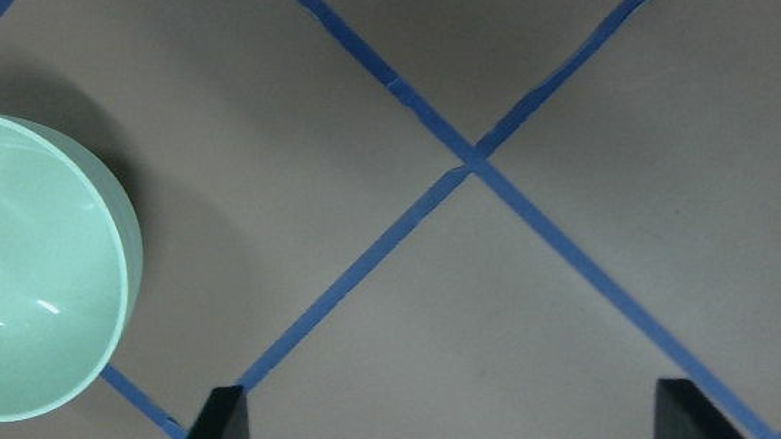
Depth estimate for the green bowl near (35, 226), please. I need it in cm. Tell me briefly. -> Close to 35.8 cm.
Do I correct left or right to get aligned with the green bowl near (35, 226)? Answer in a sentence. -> That's left.
